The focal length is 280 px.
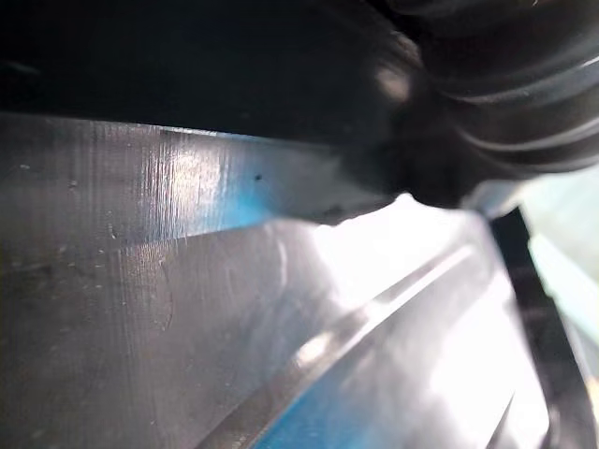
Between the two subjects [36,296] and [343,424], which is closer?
[36,296]

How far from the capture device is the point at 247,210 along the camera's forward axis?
86mm

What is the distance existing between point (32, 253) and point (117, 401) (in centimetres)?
2.8

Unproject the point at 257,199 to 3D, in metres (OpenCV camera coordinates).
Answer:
(-0.016, -0.010, 0.090)

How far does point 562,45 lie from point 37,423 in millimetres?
105

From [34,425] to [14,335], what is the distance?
0.015 metres

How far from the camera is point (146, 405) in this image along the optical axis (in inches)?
2.06

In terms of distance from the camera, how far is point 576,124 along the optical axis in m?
0.057

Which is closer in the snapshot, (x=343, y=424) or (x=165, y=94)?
(x=165, y=94)

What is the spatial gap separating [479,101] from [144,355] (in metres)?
0.094

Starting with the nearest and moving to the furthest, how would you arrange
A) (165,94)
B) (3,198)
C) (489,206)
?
(3,198), (165,94), (489,206)

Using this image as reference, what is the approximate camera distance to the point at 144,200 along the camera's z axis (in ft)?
0.222

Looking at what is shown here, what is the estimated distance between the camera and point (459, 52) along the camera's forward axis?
0.062 meters

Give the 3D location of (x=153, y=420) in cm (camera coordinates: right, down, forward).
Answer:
(-3.1, 3.7, 5.6)

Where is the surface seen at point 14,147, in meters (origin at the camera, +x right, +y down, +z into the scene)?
(-0.043, -0.012, 0.041)

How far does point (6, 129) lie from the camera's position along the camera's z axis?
0.040 metres

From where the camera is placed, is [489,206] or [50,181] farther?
[489,206]

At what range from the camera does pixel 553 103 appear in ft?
0.196

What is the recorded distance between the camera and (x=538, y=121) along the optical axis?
64 mm

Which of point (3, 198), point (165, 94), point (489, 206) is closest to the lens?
point (3, 198)

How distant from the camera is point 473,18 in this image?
0.176ft

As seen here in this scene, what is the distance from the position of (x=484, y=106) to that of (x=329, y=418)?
98 millimetres
